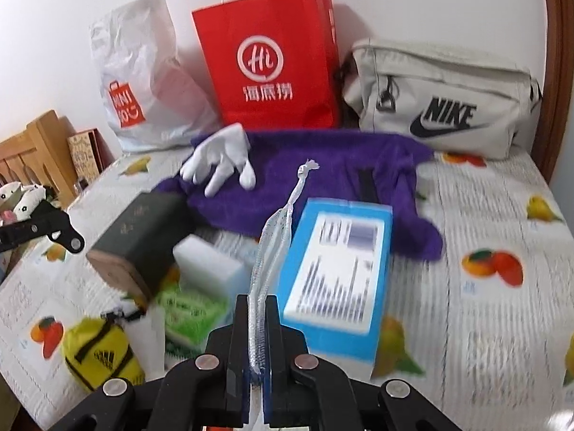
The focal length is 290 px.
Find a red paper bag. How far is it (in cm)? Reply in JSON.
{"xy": [269, 48], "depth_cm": 43.4}
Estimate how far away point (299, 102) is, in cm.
48.5
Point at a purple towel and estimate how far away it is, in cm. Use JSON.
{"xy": [381, 163], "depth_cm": 39.9}
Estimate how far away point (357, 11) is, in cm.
43.0
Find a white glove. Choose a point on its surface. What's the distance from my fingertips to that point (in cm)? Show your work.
Where the fingertips would meet: pixel (258, 309), depth ≈ 12.9 cm
White glove: pixel (224, 150), depth ≈ 43.9 cm
Forward = object depth − fingertip depth = 43.9 − 12.9 = 31.0 cm
Right of the fingertips ≈ -4.9 cm
Down from the fingertips ≈ -15.6 cm
Distance = √(forward² + right² + down²) = √(31.0² + (-4.9)² + (-15.6)²) = 35.0 cm
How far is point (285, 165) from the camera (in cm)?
45.7
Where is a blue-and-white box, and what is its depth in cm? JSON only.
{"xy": [333, 277], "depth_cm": 22.2}
